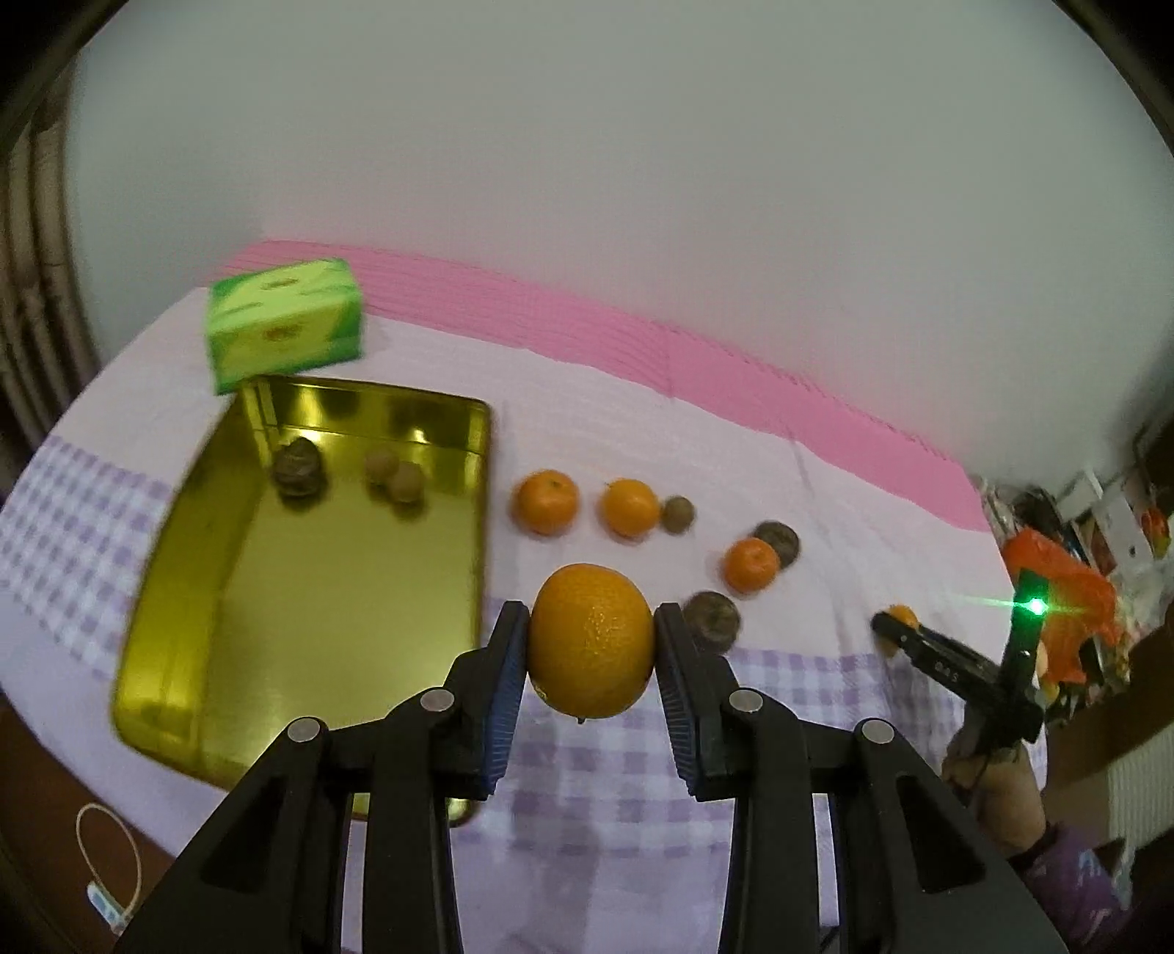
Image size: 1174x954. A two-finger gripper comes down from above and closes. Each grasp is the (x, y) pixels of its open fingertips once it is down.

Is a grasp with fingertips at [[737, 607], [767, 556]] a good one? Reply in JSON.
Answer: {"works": true}

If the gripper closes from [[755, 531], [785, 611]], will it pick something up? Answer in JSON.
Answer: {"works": false, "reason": "slips"}

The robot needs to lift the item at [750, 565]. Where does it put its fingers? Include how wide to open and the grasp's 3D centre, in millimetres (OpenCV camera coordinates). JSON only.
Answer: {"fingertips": [[731, 531], [763, 615]], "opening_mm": 70, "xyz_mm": [114, 54, 308]}

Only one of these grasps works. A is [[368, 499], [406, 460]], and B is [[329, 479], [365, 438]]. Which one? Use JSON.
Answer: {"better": "A", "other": "misses"}

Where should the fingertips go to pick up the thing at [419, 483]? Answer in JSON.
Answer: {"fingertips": [[354, 473], [437, 489]]}

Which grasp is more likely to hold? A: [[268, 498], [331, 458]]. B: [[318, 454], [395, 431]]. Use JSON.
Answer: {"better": "A", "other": "finger_hits_object"}

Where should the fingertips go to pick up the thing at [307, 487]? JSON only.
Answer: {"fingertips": [[258, 489], [339, 463]]}

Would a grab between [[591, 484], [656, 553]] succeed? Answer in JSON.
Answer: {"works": true}

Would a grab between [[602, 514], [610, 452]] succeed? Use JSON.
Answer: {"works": false, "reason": "finger_hits_object"}

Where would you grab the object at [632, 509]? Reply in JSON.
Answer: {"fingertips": [[591, 500], [660, 528]]}

